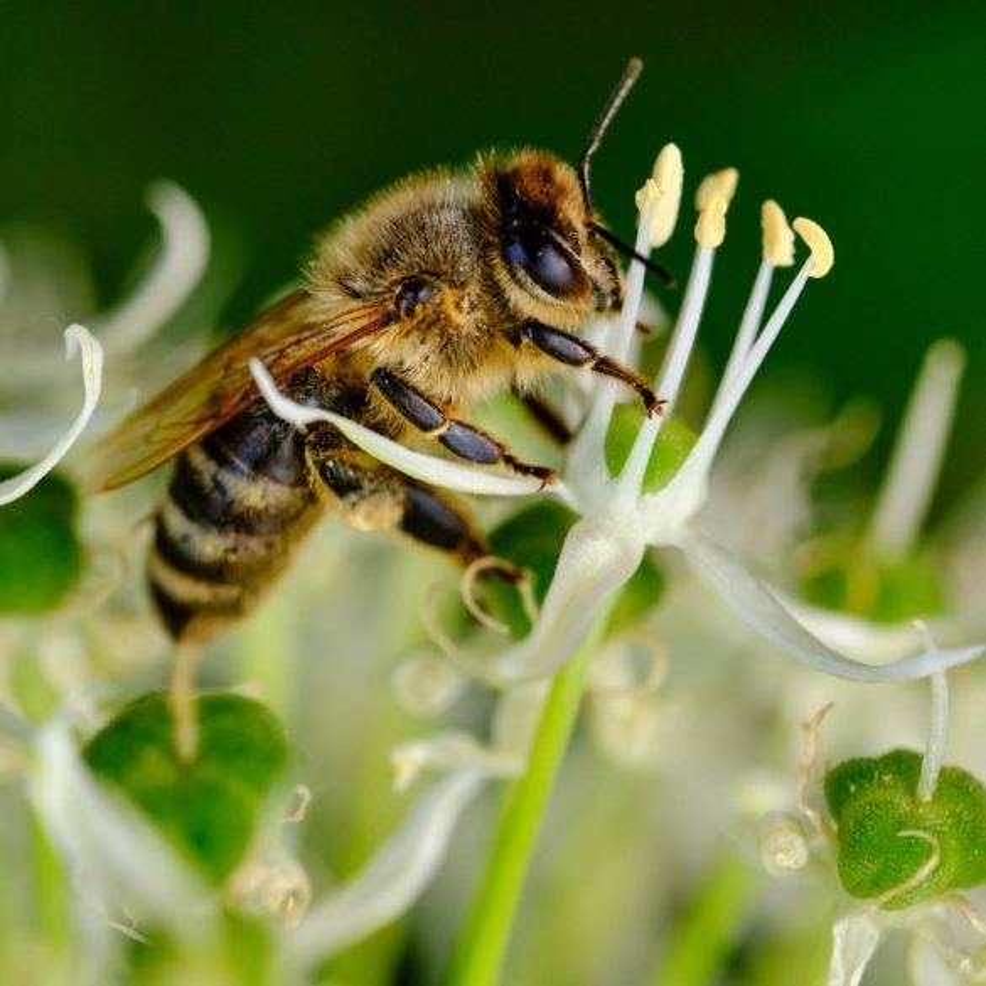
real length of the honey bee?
13 millimeters
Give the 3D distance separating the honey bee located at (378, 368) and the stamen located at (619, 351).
5 millimeters
